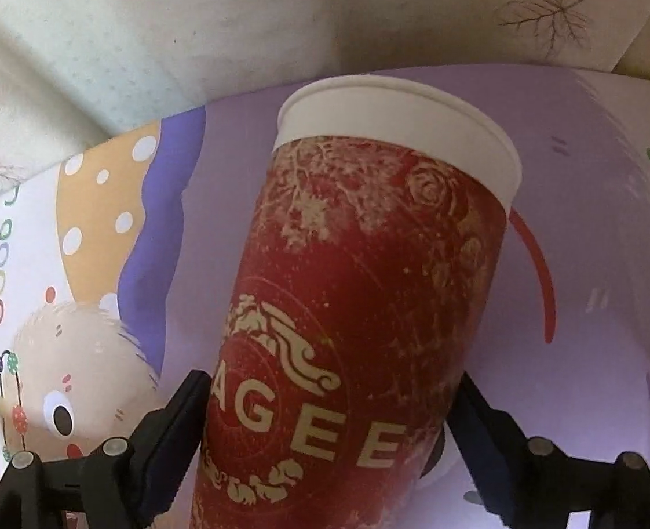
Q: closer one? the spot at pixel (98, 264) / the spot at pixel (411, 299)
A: the spot at pixel (411, 299)
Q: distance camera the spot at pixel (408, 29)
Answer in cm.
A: roughly 19.1 centimeters
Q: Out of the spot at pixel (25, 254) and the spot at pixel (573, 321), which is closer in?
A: the spot at pixel (573, 321)
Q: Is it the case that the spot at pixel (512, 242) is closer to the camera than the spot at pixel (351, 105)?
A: no
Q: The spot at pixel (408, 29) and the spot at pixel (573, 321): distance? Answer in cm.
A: roughly 19.9 centimeters
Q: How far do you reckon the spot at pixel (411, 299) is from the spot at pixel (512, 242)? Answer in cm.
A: roughly 11.3 centimeters
